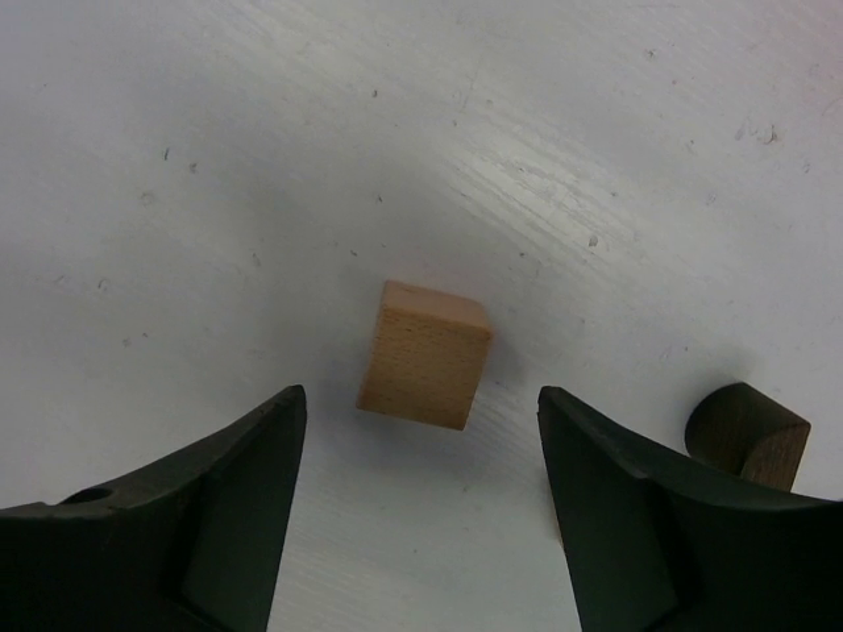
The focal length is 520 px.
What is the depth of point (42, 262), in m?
0.150
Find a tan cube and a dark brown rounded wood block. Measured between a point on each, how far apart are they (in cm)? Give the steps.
Tan cube: at (435, 335), depth ≈ 12.9 cm
Dark brown rounded wood block: at (742, 433), depth ≈ 14.9 cm
Difference across the image ≈ 9.4 cm
Depth difference = 14.9 − 12.9 = 2.0 cm
Total distance = √(difference across the image² + depth difference²) = √(9.4² + 2.0²) = 9.6 cm
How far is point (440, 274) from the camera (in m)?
0.154
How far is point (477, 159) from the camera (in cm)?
14.5
